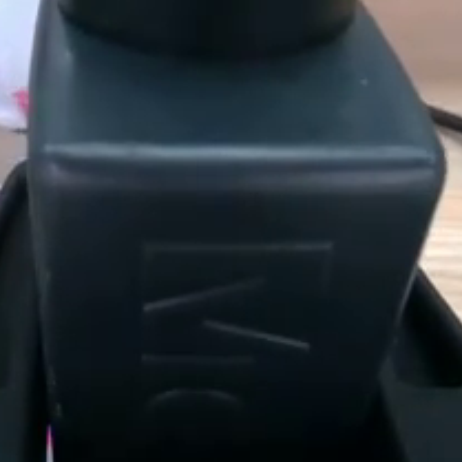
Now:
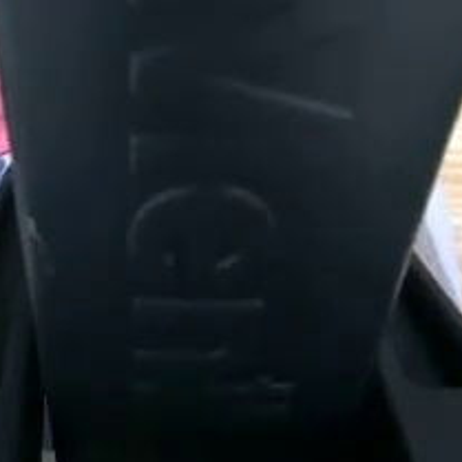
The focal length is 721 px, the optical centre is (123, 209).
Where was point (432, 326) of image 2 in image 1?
on the gripper
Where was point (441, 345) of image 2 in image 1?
on the gripper
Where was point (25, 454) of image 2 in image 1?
on the gripper
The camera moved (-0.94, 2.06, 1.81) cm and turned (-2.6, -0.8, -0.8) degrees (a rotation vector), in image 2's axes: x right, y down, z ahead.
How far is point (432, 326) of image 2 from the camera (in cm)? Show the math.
Same point in image 1: it moves with the camera, so can't triangulate
Depth by eye ≈ 9.2 cm
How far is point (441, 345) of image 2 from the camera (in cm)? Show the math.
Same point in image 1: it moves with the camera, so can't triangulate
Depth by eye ≈ 9.0 cm
